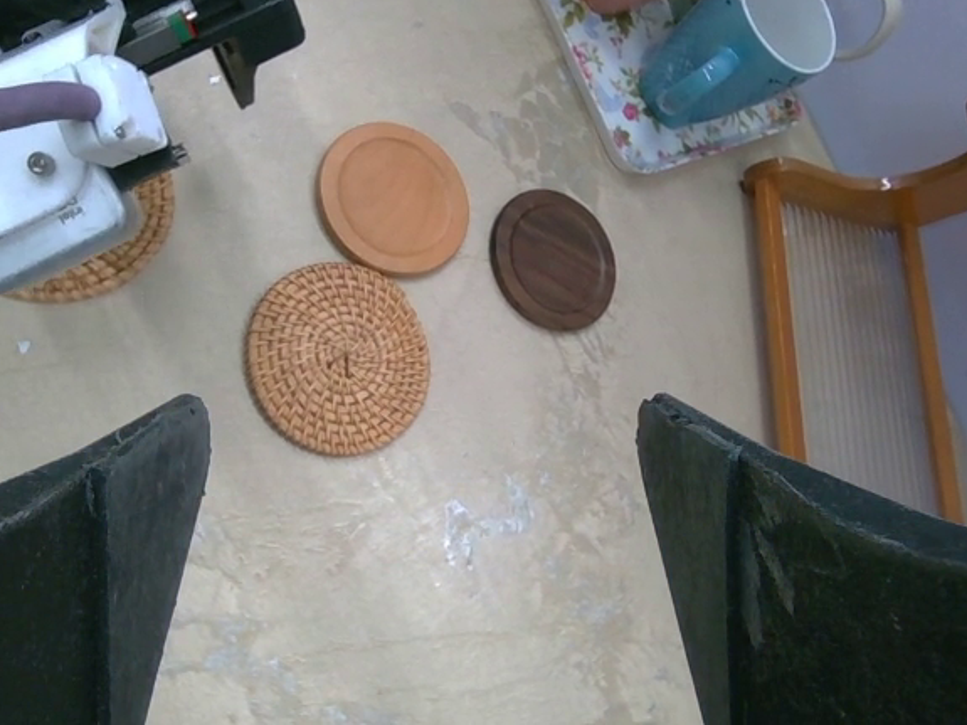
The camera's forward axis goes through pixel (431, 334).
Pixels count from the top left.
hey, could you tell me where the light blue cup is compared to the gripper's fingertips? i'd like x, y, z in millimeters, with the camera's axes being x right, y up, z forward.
(187, 183, 270)
